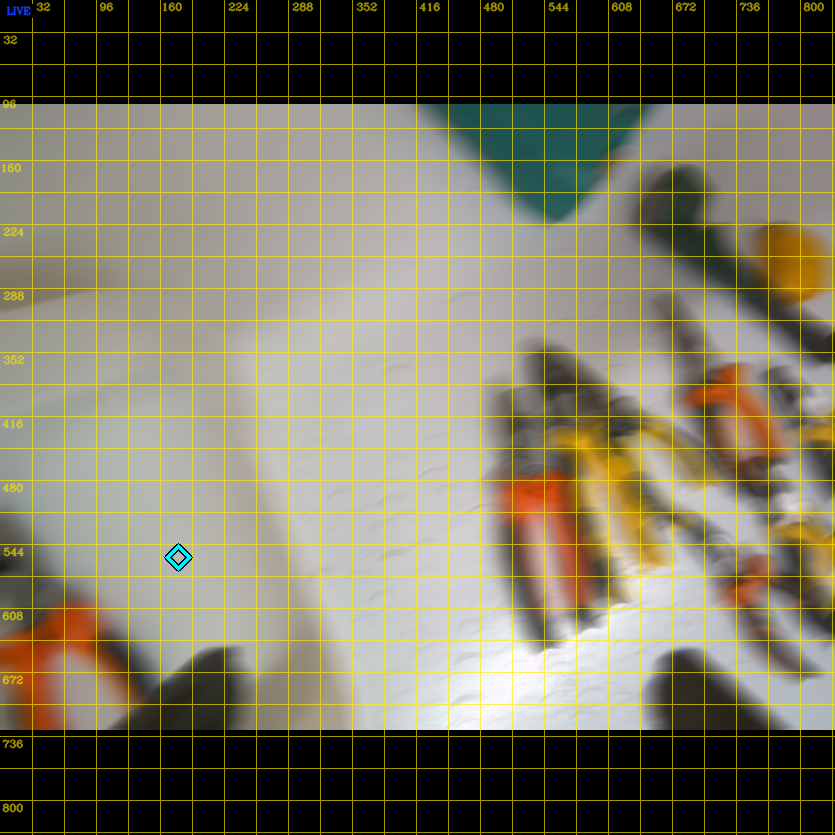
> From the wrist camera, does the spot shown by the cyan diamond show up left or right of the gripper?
Left.
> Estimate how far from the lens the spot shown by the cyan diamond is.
Approx. 0.243m.
